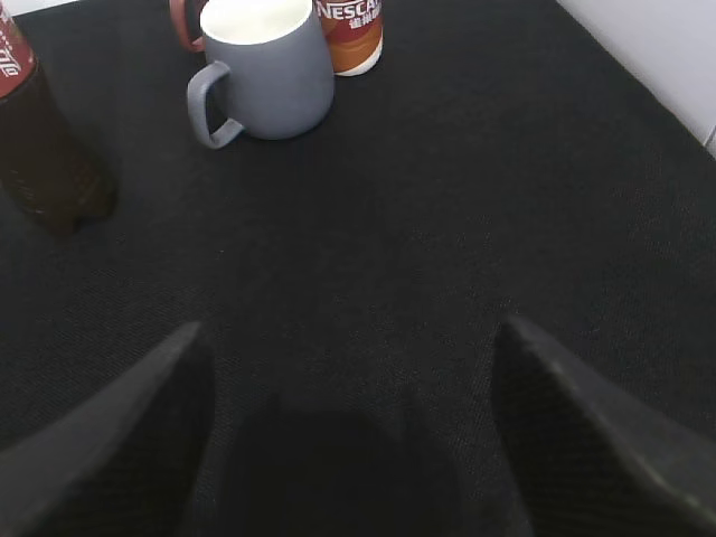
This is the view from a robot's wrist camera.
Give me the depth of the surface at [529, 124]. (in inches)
9.5 in
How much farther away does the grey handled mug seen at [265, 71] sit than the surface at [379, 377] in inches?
1.4 in
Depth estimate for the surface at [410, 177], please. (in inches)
9.1 in
